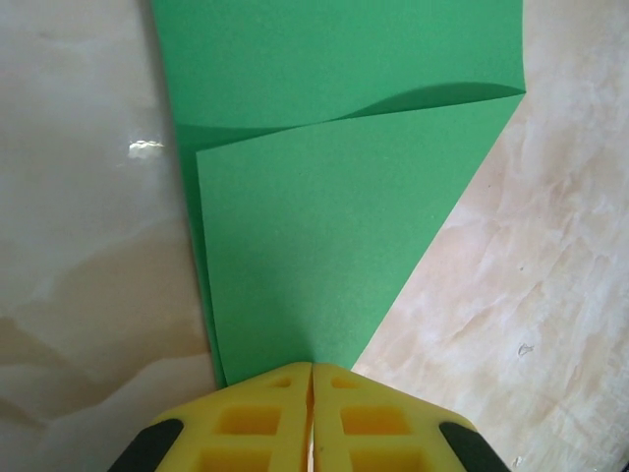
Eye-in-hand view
To be level with the green sheet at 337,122, the gripper must still advance 1.5 centimeters.
Before approaching the green sheet, the arm must first move 0.5 centimeters to the right and 5.8 centimeters up.
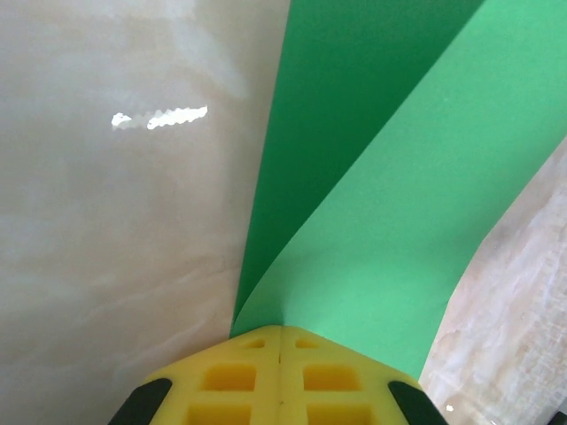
To be level with the green paper at 333,48, the gripper must still advance 1.0 centimeters.
Before approaching the green paper at 333,48, the arm must first move 1.1 centimeters to the right and 7.2 centimeters up.
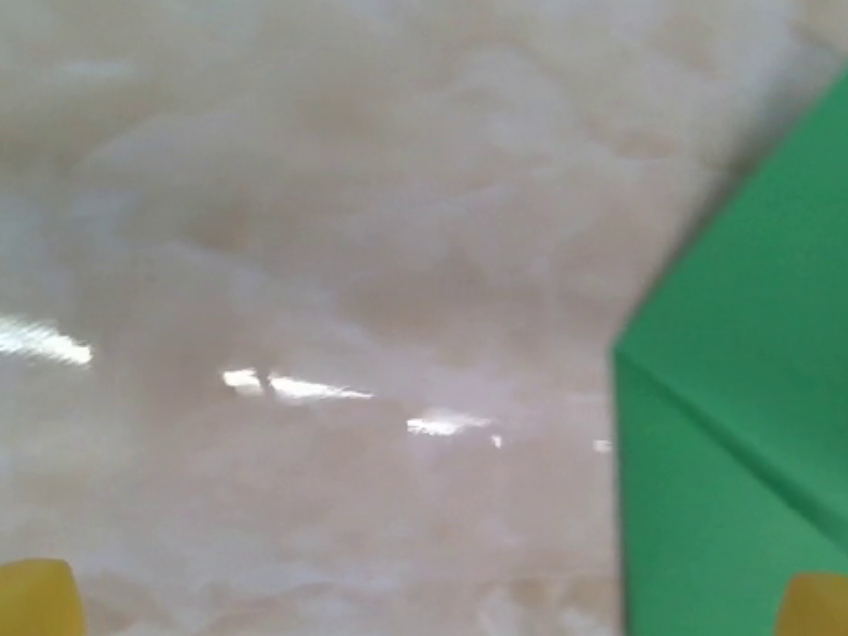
To be level with the thin bright green paper sheet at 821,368, the gripper must still advance 8.9 centimeters.
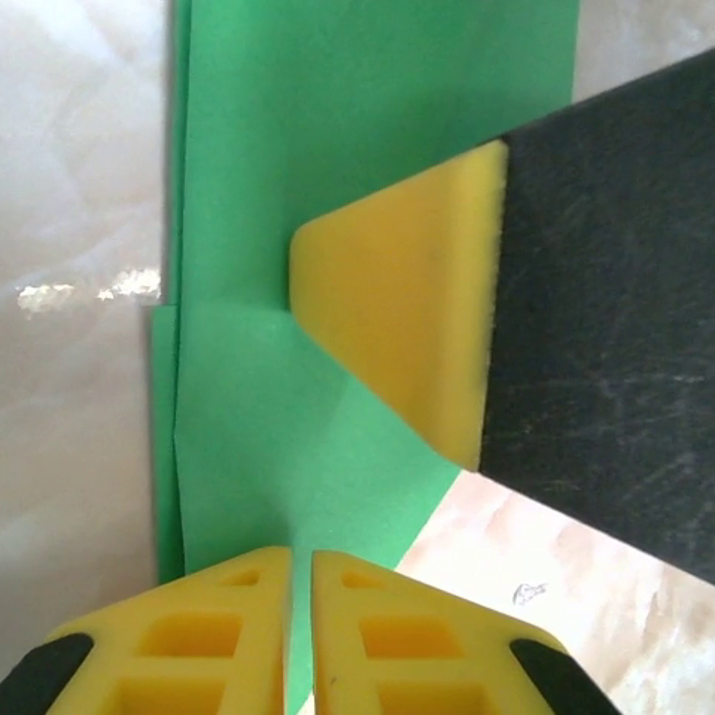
To be level with the green paper at 323,100, the gripper must still advance 3.1 centimeters.
